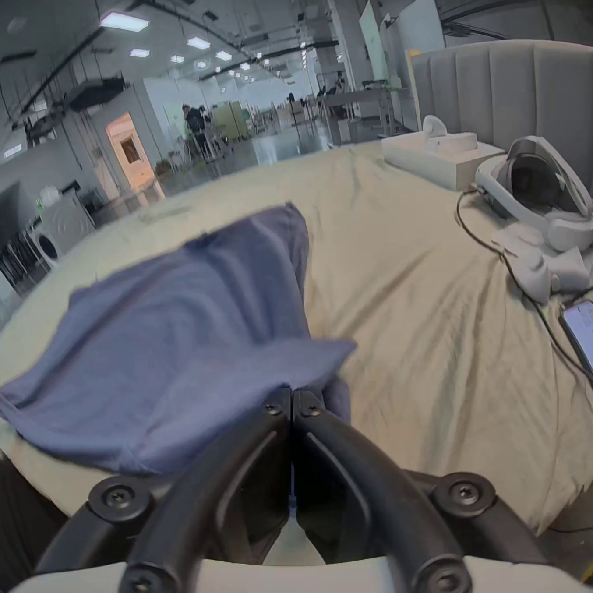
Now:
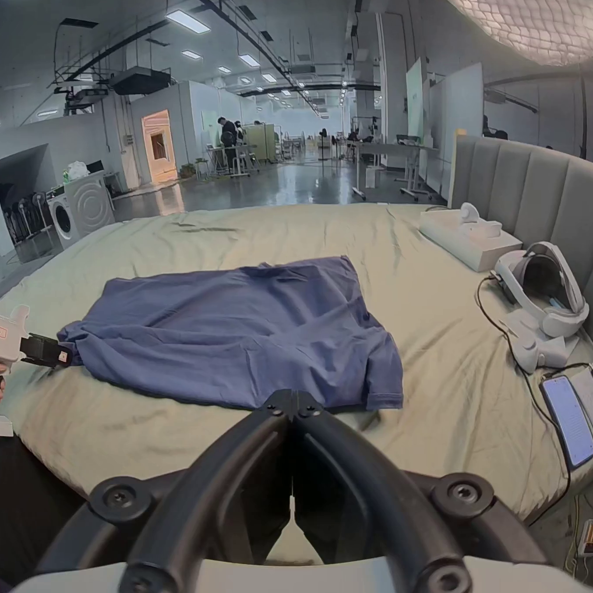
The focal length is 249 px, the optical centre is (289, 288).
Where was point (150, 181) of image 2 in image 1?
[129, 187]
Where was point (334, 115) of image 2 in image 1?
[300, 78]
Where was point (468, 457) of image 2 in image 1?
[459, 445]
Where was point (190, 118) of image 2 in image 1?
[153, 115]
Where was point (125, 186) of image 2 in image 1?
[106, 198]
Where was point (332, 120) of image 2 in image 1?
[299, 83]
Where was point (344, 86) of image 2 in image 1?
[303, 47]
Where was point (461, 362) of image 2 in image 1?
[442, 301]
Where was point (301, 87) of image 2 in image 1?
[259, 58]
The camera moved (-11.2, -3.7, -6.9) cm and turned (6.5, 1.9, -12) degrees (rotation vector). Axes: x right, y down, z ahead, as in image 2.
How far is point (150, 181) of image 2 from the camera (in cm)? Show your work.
In image 1: (129, 187)
Lens distortion: too large to triangulate
Depth ≈ 636.2 cm
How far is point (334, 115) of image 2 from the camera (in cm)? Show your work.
In image 1: (300, 78)
Lens distortion: too large to triangulate
Depth ≈ 572.5 cm
